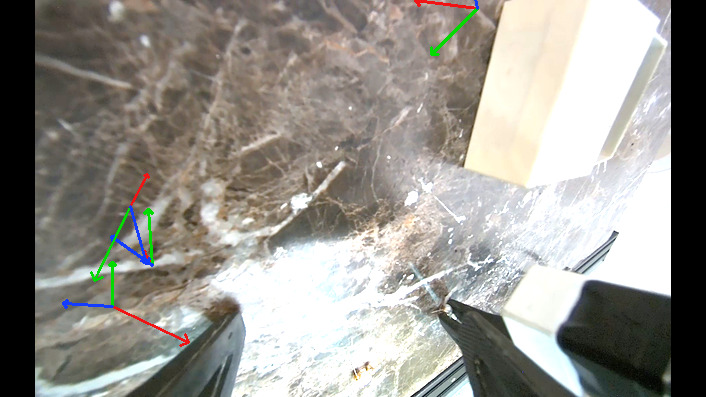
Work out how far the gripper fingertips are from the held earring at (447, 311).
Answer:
roughly 6 inches
